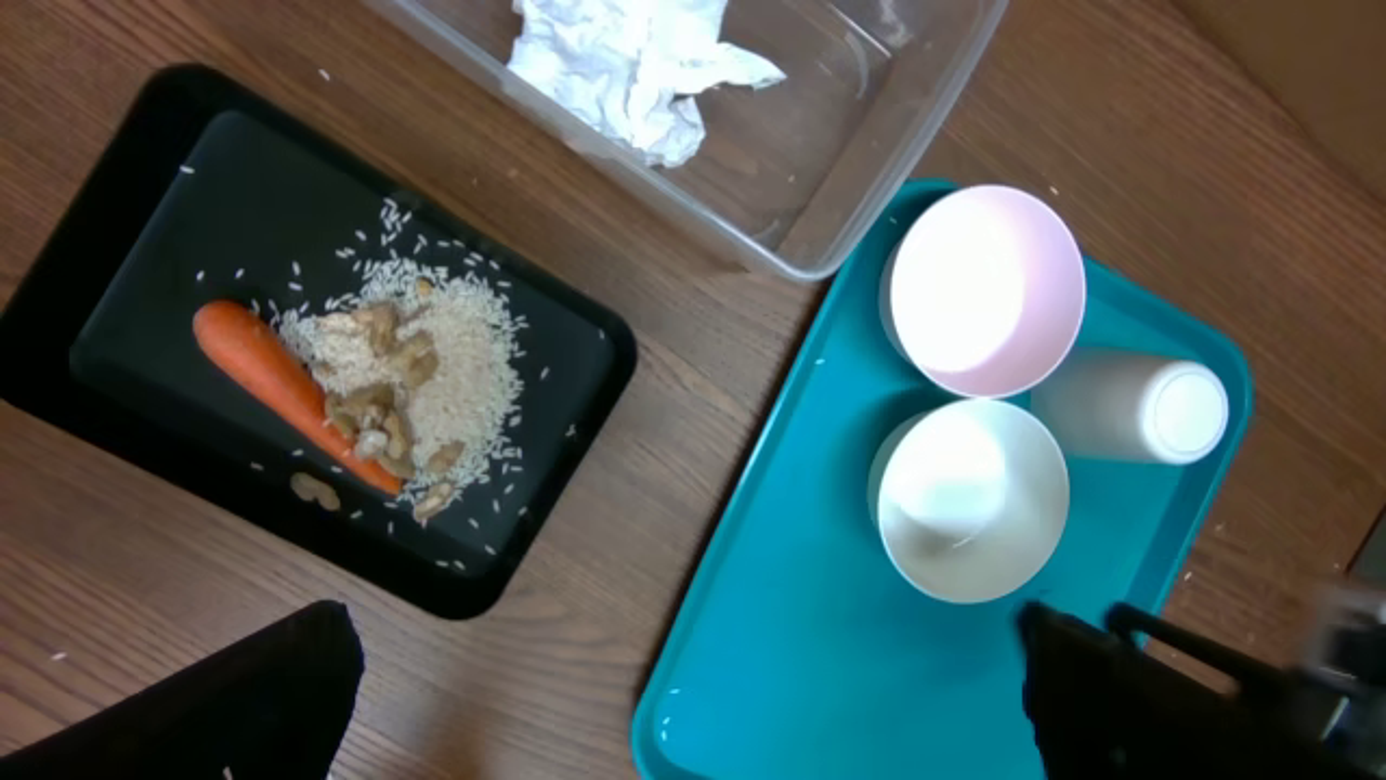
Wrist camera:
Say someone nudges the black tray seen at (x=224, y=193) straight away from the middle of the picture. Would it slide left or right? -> Left
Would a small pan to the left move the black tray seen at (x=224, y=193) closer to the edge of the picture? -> No
